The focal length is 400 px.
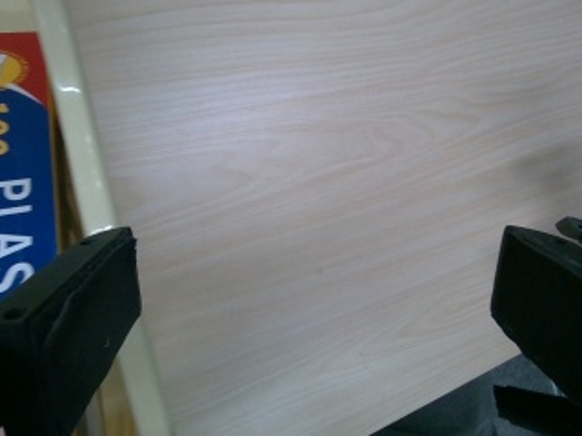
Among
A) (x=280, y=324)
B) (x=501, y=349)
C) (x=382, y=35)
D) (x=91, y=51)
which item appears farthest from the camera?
(x=501, y=349)

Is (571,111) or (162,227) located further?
(571,111)

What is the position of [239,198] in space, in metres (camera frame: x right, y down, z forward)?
(-0.040, -0.014, 0.299)

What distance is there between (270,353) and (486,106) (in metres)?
0.313

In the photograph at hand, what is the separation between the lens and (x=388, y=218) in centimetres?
35.0

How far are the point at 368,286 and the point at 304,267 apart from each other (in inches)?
2.46

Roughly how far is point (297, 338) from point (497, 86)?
31.7cm

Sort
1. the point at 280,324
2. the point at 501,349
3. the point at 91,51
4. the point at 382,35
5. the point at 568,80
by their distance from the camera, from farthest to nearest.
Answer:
the point at 568,80 > the point at 501,349 > the point at 382,35 > the point at 280,324 > the point at 91,51

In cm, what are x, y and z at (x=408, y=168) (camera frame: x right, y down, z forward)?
(10.5, -4.5, 35.9)

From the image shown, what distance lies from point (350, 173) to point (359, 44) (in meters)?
0.112

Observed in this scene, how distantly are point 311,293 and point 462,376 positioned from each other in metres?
0.182

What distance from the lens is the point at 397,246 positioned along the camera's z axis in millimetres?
354

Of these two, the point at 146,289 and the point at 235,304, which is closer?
the point at 146,289

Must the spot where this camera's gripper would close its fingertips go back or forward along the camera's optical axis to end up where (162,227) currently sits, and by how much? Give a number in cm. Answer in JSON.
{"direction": "forward", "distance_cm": 16.5}

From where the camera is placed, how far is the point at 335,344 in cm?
32.9

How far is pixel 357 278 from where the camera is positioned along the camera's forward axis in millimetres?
338

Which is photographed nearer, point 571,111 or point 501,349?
point 501,349

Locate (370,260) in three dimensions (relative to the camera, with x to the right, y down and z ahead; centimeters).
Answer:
(6.8, 3.7, 34.3)

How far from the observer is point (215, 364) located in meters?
0.292

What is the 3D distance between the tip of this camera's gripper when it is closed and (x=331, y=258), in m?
0.218

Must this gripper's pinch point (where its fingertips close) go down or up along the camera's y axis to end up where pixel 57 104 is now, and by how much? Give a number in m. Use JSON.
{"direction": "up", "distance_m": 0.047}

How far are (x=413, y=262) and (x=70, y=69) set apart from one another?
1.009 feet

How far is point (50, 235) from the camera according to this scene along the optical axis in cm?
14.2

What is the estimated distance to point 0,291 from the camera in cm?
12.5

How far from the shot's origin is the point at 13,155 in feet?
0.525

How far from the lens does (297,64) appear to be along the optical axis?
0.318m

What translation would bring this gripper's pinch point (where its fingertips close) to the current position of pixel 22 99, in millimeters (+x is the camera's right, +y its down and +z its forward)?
(-131, -63, 65)
